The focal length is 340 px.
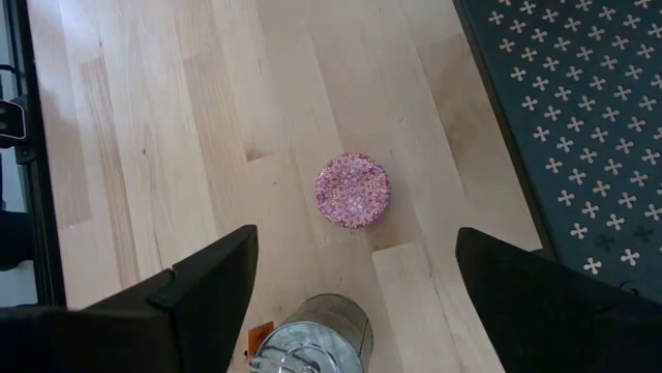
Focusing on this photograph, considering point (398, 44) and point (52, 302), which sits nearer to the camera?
point (398, 44)

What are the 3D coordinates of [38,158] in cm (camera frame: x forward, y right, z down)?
(37.7, -33.0, -3.0)

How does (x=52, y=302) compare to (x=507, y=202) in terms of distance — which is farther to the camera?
(x=52, y=302)

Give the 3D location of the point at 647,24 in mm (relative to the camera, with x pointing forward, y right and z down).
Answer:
(160, 152, -76)

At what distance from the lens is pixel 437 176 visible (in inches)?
11.79

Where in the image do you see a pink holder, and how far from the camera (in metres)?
(352,192), 0.273 metres

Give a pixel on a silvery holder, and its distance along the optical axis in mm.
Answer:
[316, 334], 219 mm

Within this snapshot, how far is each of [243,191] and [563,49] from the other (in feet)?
0.888

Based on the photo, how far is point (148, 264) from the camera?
34.1 cm

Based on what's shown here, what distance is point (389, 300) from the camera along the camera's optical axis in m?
0.294

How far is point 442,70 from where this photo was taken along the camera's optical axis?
0.310 meters

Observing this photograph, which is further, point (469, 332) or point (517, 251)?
point (469, 332)

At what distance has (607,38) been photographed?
162 millimetres

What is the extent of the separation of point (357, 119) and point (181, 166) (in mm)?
187

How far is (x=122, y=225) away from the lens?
0.352 meters

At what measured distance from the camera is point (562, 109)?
6.35 inches

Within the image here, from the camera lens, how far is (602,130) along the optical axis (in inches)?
6.19

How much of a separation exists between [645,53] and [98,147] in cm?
45.7

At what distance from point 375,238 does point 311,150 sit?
0.336ft
